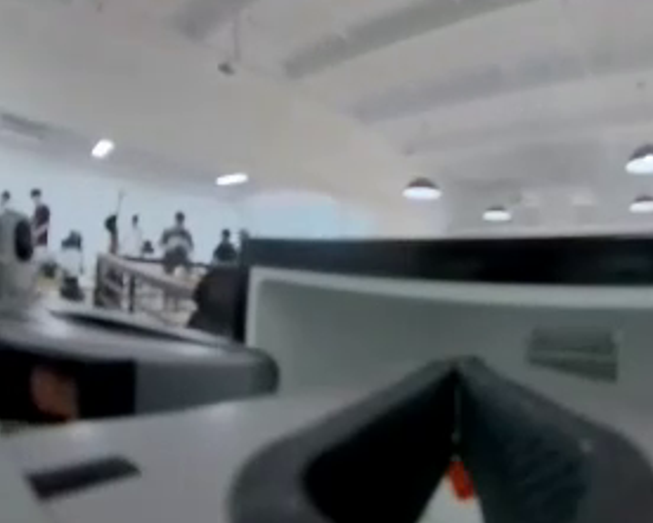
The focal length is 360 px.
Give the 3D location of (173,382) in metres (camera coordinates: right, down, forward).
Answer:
(-0.052, 0.040, 0.124)

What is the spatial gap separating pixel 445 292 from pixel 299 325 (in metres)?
0.159

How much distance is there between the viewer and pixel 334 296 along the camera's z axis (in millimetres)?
317

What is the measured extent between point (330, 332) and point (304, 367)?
0.037 meters

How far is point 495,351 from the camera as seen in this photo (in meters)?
0.338

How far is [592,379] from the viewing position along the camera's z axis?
267mm

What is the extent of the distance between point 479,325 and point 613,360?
0.140 m

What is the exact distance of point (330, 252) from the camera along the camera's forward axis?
21.4cm

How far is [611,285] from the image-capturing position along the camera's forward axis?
0.349 ft

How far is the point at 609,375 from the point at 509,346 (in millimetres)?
101

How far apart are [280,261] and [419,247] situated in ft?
0.364

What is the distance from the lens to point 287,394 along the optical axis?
29.1 cm

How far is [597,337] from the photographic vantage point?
10.41 inches

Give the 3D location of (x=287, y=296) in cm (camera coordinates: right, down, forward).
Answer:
(-3.0, 2.7, 28.6)

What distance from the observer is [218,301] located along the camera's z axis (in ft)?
3.664

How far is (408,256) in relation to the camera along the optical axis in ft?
0.571

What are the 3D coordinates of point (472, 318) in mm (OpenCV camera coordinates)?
(149, 65, 359)
